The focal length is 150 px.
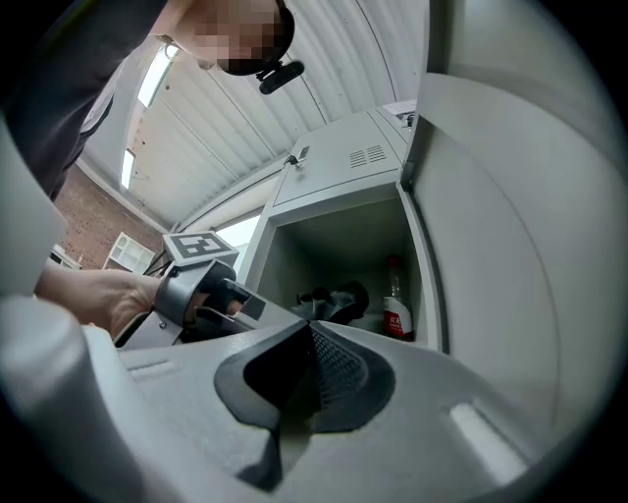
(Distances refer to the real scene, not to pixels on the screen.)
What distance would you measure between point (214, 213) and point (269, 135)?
5.288 feet

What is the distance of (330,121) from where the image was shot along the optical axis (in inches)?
48.14

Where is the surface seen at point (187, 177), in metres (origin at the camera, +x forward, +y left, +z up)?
(1.861, 2.065, 1.199)

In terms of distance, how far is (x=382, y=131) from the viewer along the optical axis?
0.276 meters

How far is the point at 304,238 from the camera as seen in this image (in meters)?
0.366

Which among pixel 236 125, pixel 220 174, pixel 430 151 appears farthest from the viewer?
pixel 220 174

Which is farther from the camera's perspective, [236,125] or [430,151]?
[236,125]

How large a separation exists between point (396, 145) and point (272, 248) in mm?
315

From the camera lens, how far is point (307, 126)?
1295 mm

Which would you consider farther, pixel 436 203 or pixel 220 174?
pixel 220 174

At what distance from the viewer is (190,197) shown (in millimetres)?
2287

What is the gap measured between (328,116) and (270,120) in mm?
610

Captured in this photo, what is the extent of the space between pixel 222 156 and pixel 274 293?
2.212m

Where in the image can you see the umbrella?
[334,301]

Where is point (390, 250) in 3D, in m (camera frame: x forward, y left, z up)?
(0.381, -0.210, 0.001)

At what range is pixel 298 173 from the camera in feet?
1.098

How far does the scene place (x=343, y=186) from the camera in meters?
0.232

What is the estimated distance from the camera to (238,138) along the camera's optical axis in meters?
1.407

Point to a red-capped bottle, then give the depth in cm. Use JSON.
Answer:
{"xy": [394, 301], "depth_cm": 32.3}
